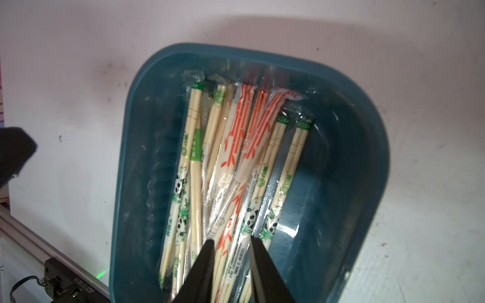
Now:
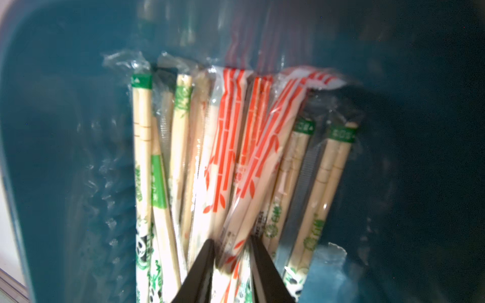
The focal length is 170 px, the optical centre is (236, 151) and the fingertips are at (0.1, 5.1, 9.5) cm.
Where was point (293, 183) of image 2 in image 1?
[275, 153]
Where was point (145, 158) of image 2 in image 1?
[192, 129]
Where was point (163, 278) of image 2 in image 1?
[191, 211]
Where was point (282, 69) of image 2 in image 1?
[273, 87]
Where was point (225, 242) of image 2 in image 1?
[232, 188]
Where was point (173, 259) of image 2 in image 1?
[198, 196]
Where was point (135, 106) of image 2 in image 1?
[191, 99]
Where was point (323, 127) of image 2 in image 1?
[293, 121]
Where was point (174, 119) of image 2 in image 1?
[212, 108]
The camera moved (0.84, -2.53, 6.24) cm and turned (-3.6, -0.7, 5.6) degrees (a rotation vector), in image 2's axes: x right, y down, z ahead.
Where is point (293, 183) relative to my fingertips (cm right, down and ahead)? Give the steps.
In image 1: (275, 153)
Lens distortion: small
Corrected for the turn = (275, 153) rotated by (3.6, 0.7, -5.6) degrees = (277, 138)
Shift in y = 138 - 183 = -45 px
Pixels from centre = 138 - 151 = -13 px
Depth = (focal length × move down - pixels from centre × move ahead) / shift = (170 × (-2.53) - (-13) × 6.24) / (-45) = (-430.1 - (-81.12)) / (-45) = -348.98 / (-45) = 7.8 cm
Right of the camera = (x - centre x) × depth / focal length = (293 - 236) × 7.8 / 170 = 2.6 cm
Down from the camera = (y - centre y) × depth / focal length = (183 - 151) × 7.8 / 170 = 1.5 cm
Offset = (right, down, depth) - fingertips = (2.6, 1.5, 7.8) - (0.1, 5.1, 9.5) = (2.5, -3.6, -1.7) cm
Is that point where the fingertips would close? no
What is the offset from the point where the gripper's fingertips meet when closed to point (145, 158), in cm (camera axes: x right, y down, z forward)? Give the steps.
In image 1: (192, 129)
Lens distortion: small
Corrected for the turn = (192, 129) rotated by (3.6, 0.7, -5.6) degrees = (191, 122)
Shift in x = 191 - 145 = 46 px
Pixels from centre = 191 - 236 = -45 px
Depth = (focal length × move right - pixels from centre × move ahead) / shift = (170 × 0.84 - (-45) × 6.24) / 46 = (142.8 - (-280.8)) / 46 = 423.6 / 46 = 9.2 cm
Right of the camera = (x - centre x) × depth / focal length = (145 - 236) × 9.2 / 170 = -4.9 cm
Down from the camera = (y - centre y) × depth / focal length = (158 - 151) × 9.2 / 170 = 0.4 cm
Offset = (right, down, depth) - fingertips = (-4.9, 0.4, 9.2) - (0.1, 5.1, 9.5) = (-5.0, -4.7, -0.3) cm
Is that point where the fingertips would close? no
